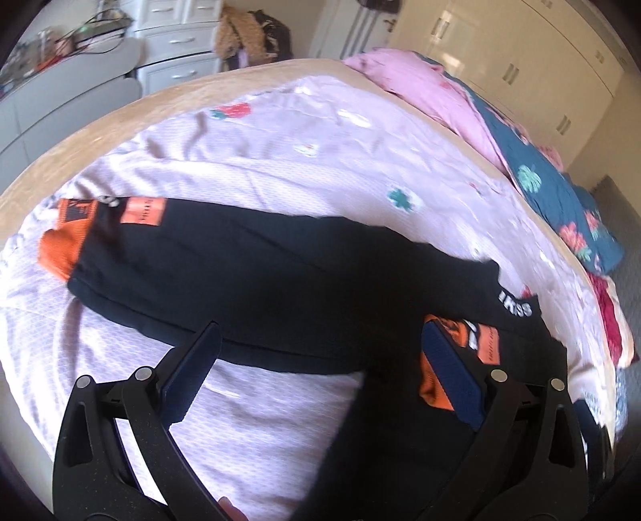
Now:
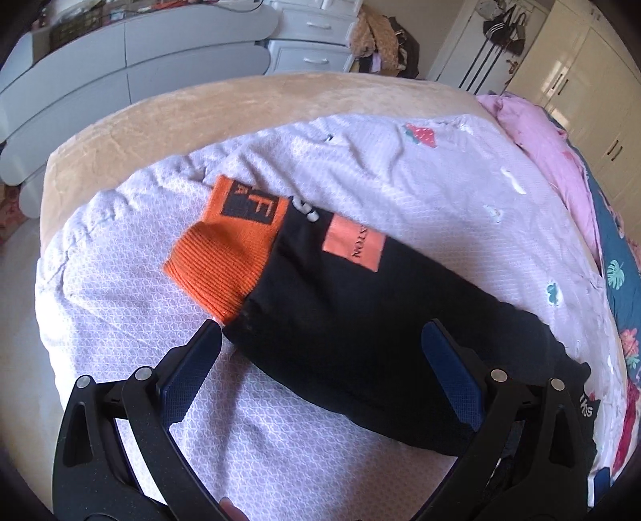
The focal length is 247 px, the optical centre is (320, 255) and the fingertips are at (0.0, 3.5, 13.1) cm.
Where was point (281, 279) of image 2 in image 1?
[92, 246]
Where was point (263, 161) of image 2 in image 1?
[89, 181]
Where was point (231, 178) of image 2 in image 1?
[68, 198]
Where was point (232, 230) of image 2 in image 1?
[68, 228]
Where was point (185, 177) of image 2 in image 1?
[49, 208]
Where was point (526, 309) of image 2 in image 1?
[353, 218]
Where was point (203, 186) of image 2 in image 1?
[56, 209]
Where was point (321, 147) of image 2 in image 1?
[130, 155]
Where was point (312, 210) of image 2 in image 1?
[114, 200]
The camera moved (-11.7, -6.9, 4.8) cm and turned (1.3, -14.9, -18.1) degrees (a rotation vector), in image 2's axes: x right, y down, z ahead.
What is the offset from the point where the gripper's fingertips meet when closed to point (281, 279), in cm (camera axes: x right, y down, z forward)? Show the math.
In image 1: (92, 246)
Lens distortion: too large to triangulate
Depth by eye: about 13.8 cm
Right of the camera = (x - centre x) * depth / focal length = (281 - 320) * 13.8 / 247 = -2.2 cm
Down from the camera = (y - centre y) * depth / focal length = (279 - 255) * 13.8 / 247 = 1.3 cm
From the fingertips = (right, down, depth) - fingertips = (-2.2, 1.3, 13.8) - (0.0, 3.5, 13.1) = (-2.2, -2.2, 0.7) cm
Would the fingertips close on that exact spot? no
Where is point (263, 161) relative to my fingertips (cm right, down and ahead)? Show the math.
In image 1: (89, 181)
Lens distortion: too large to triangulate
Depth by eye: about 17.0 cm
Right of the camera: about -4.2 cm
Down from the camera: about -6.9 cm
From the fingertips = (right, down, depth) - fingertips = (-4.2, -6.9, 17.0) - (0.0, 3.5, 13.1) = (-4.2, -10.4, 3.9) cm
Would the fingertips close on that exact spot? no
